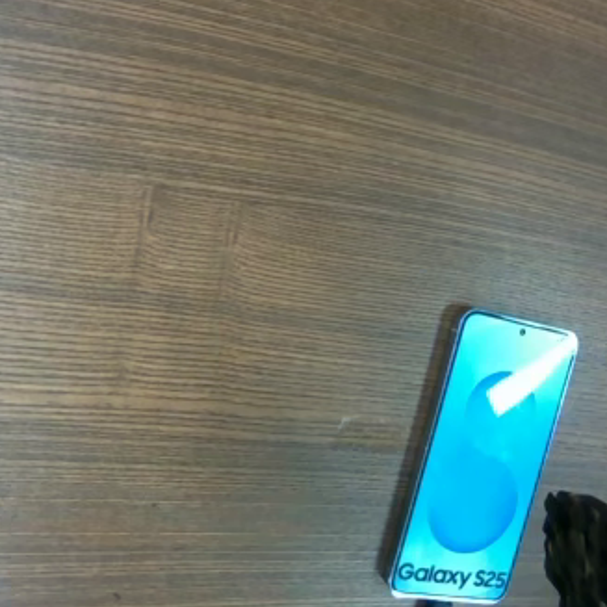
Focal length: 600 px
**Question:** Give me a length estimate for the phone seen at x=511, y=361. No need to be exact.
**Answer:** 15 cm.

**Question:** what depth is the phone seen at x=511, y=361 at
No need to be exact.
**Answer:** 30 cm.

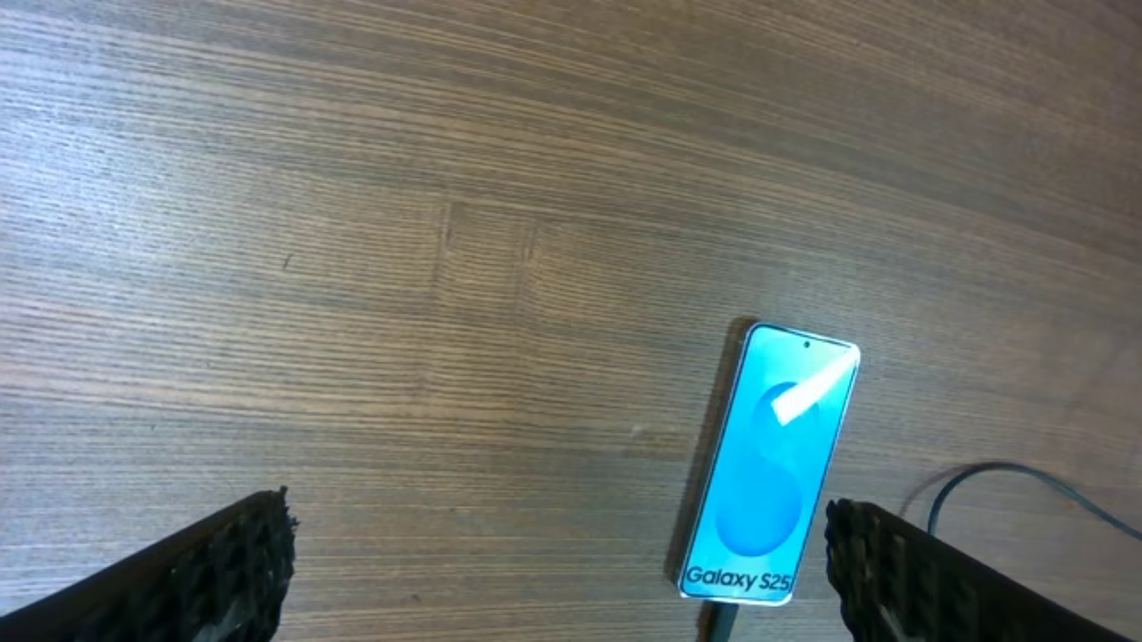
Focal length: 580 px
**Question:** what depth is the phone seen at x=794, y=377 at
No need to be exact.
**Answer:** 30 cm.

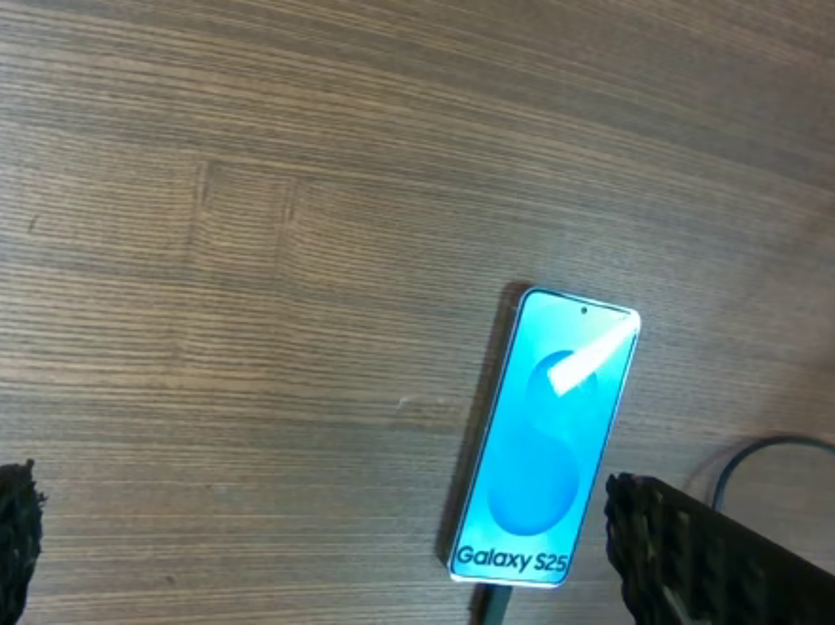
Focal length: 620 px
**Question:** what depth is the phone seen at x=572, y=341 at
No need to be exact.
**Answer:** 30 cm.

